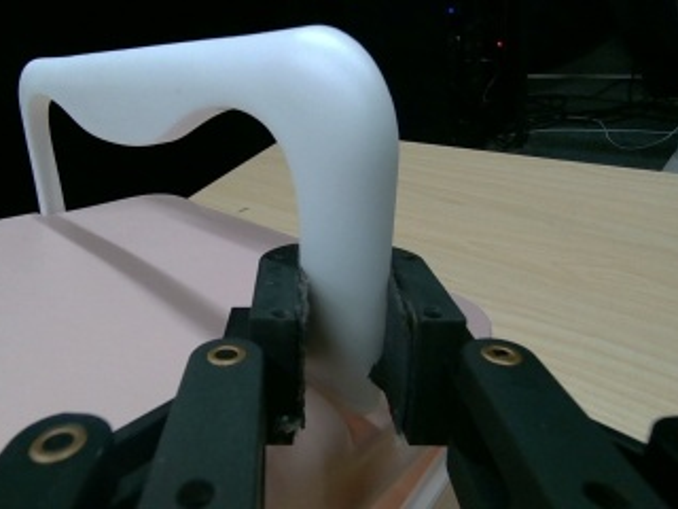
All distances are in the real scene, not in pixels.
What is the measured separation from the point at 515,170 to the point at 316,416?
475mm

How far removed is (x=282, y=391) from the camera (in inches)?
3.08

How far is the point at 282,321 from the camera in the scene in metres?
0.076

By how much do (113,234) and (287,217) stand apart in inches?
11.77

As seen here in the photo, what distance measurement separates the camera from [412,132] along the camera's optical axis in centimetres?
163.4

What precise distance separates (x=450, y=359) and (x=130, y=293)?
0.144 meters

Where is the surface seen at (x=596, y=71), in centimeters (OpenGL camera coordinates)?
(101.6, 72.9, -191.6)

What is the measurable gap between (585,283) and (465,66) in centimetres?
161.7

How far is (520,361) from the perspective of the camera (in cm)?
7.2

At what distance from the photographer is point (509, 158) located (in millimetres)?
536

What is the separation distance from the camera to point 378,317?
0.093 meters

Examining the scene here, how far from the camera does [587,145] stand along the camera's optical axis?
1.727 metres

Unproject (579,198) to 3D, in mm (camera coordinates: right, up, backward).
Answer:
(223, 52, -450)

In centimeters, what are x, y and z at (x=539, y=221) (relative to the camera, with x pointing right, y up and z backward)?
(18.0, 3.0, -43.3)

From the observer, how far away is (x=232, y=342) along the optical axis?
0.241 feet

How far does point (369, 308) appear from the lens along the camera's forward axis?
9.2 centimetres

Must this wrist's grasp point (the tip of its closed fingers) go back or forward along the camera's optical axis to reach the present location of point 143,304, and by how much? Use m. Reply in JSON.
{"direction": "forward", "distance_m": 0.059}

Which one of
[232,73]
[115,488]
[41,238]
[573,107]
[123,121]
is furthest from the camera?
[573,107]

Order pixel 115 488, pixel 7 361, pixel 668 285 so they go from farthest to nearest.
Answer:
pixel 668 285 → pixel 7 361 → pixel 115 488

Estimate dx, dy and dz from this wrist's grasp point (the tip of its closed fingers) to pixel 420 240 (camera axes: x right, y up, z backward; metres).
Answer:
(0.077, 0.019, -0.330)

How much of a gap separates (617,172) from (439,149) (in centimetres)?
19.2

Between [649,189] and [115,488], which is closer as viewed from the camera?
[115,488]

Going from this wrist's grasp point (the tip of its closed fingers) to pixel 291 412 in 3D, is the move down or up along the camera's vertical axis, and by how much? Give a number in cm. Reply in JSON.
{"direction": "down", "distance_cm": 2.1}

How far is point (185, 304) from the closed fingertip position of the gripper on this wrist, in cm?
8.5

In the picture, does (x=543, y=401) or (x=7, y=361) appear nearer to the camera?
(x=543, y=401)

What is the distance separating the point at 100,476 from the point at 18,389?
7.9cm

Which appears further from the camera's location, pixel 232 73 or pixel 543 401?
pixel 232 73
